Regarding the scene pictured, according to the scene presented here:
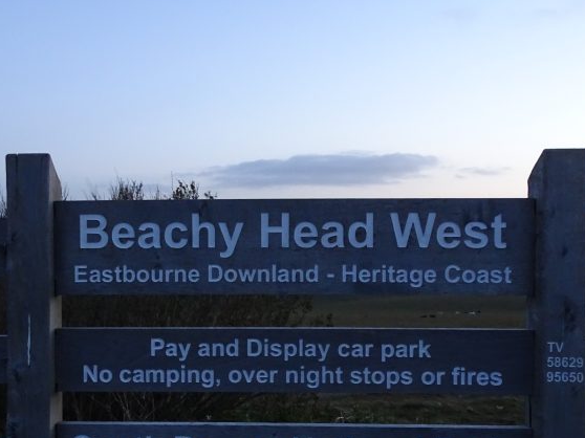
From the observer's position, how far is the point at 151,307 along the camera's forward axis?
18.0 feet

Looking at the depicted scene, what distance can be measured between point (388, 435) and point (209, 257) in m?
1.05

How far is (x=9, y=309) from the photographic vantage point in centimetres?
346

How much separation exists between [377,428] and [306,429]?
0.98ft

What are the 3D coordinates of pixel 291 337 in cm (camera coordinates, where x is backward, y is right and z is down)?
(-350, 0, 49)

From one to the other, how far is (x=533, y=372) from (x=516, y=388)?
9 cm

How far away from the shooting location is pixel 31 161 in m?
3.50

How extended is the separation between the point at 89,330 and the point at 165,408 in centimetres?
173

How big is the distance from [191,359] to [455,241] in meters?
1.20

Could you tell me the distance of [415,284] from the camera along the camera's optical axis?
3537 millimetres

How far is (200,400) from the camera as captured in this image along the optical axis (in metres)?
5.24

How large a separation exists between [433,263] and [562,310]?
21.3 inches

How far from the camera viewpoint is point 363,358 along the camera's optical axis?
11.5 feet

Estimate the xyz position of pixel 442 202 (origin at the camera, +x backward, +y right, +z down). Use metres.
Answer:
(-3.61, 0.62, -0.06)

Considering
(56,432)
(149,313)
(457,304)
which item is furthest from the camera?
(457,304)

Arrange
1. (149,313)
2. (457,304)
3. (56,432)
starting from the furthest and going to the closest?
(457,304)
(149,313)
(56,432)

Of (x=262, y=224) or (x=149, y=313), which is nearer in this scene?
(x=262, y=224)

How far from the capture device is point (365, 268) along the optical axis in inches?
140

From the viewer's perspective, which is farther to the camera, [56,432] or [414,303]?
[414,303]

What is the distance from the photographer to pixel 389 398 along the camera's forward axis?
10.5m

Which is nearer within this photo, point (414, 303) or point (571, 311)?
point (571, 311)

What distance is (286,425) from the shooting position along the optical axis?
3.52m

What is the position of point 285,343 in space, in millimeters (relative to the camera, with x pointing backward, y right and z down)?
(-3505, -29, 514)
